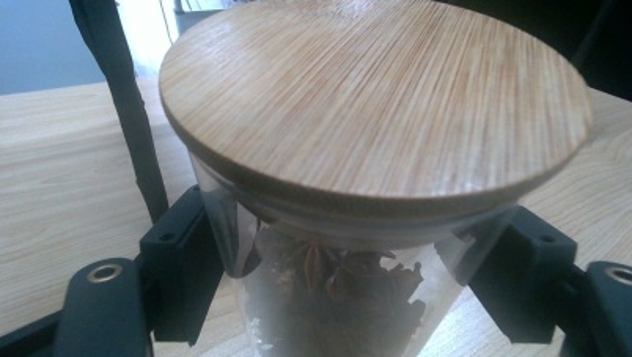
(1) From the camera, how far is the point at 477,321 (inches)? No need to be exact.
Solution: Around 7 inches.
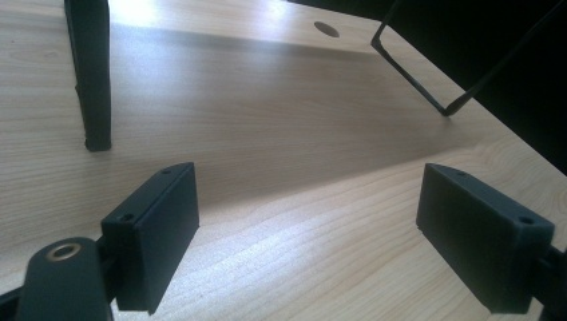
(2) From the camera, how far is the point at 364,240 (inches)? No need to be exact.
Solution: Around 8 inches.
